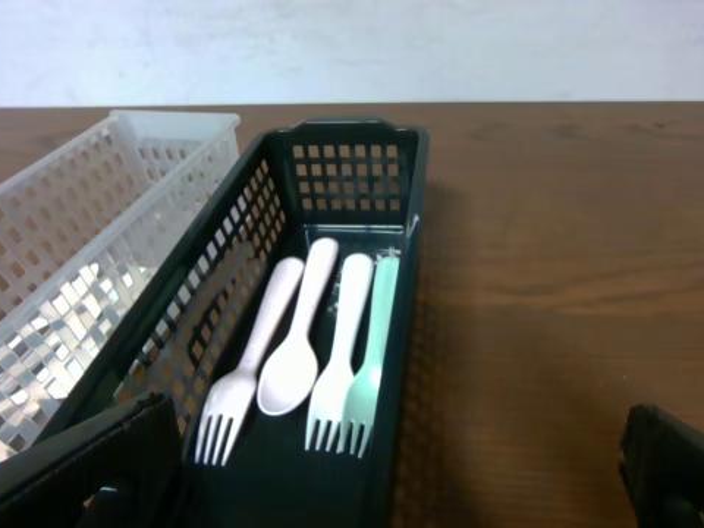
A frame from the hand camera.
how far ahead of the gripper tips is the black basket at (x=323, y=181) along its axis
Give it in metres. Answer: 0.296m.
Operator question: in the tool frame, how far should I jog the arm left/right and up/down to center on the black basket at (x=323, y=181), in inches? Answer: 2.3in to the left and 1.1in down.
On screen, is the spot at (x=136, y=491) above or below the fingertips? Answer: Below.
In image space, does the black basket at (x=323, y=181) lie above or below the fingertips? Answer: Above.
